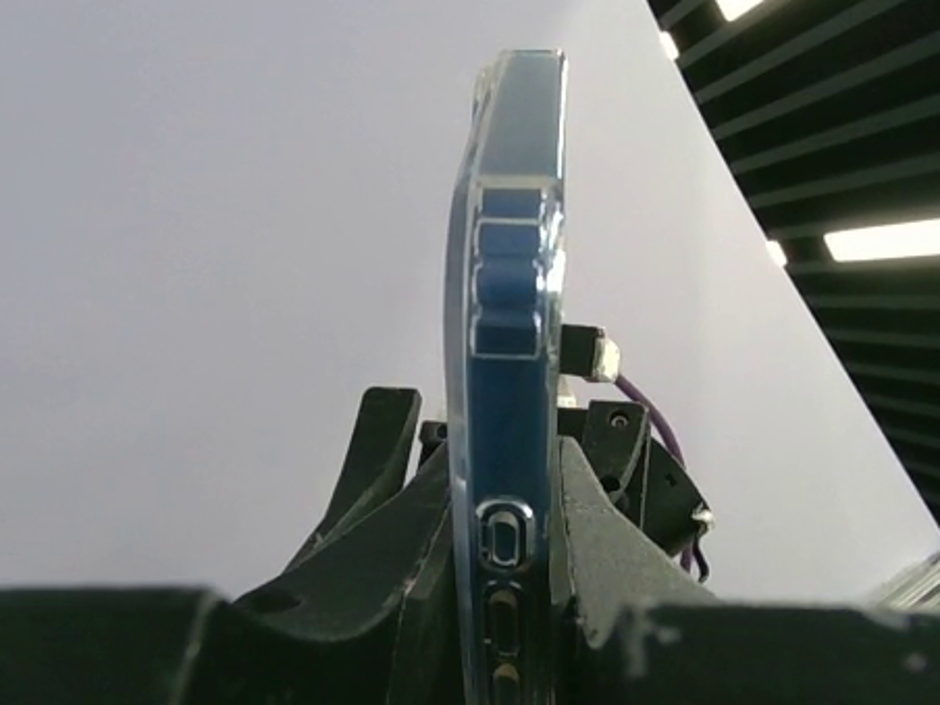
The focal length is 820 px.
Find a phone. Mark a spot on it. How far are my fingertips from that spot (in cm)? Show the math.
Where the fingertips would meet: pixel (517, 446), depth ≈ 14.9 cm
Phone: pixel (504, 233), depth ≈ 8.2 cm
Ahead = object depth − fingertip depth = 8.2 − 14.9 = -6.7 cm
Right of the fingertips ≈ 0.1 cm
Down from the fingertips ≈ -2.9 cm
Distance = √(ahead² + right² + down²) = √((-6.7)² + 0.1² + (-2.9)²) = 7.3 cm
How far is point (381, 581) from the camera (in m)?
0.080
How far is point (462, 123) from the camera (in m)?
0.825
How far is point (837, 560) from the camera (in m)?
0.936
